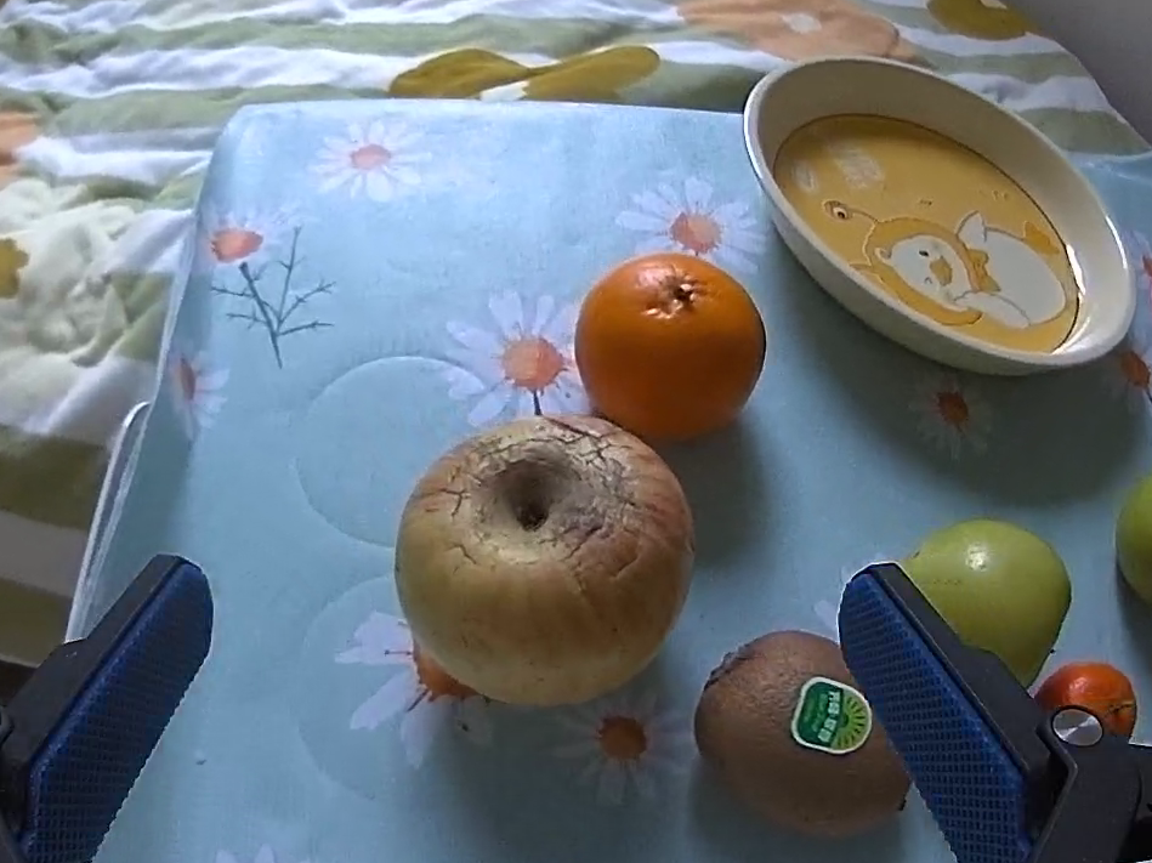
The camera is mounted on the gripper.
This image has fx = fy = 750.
Prompt: Which half of the photo should I crop off to keep the part of the bowl located at (996, 262), right or left?
Response: Left

Prompt: Suppose the picture is shown in a mirror. Does the cream plate located at (834, 86) then appear on the right?
Response: No

Prompt: Does a leftward nudge carry the bowl located at (996, 262) away from the centre or toward the centre of the image?
Response: Toward the centre

